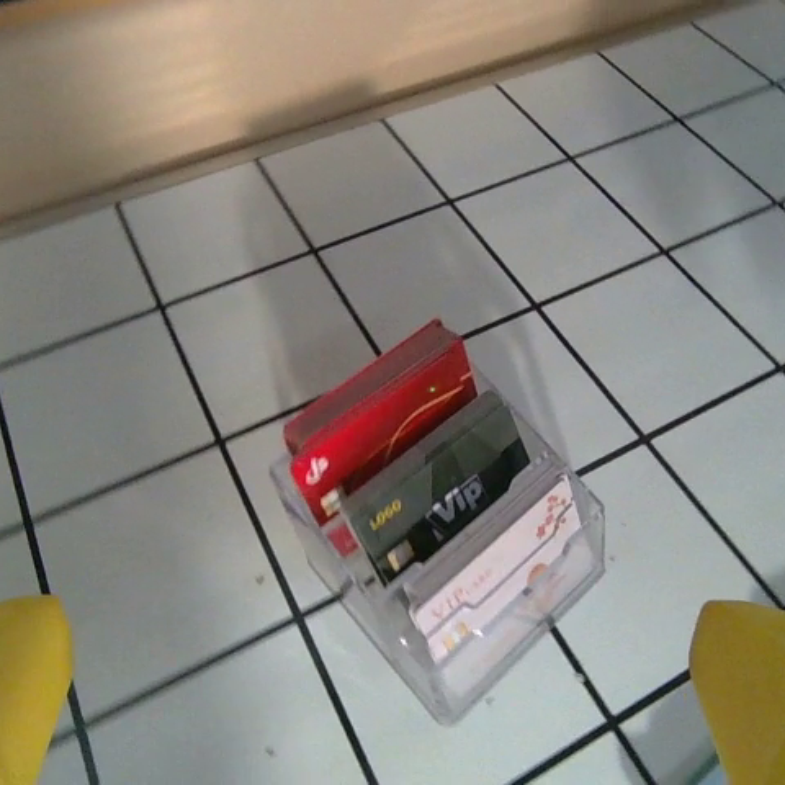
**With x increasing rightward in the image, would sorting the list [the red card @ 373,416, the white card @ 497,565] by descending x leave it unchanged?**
No.

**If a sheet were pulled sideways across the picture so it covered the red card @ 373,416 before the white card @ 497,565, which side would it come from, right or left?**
Left.

